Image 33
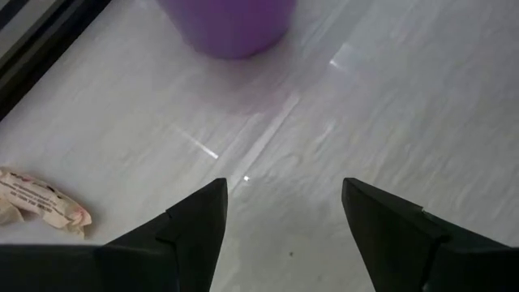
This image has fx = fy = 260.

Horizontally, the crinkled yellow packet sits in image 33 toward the left.
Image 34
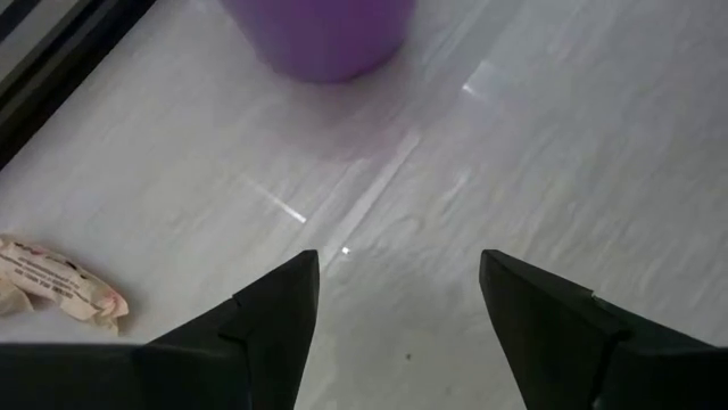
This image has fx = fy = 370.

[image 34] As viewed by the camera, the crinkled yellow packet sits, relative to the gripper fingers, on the left.
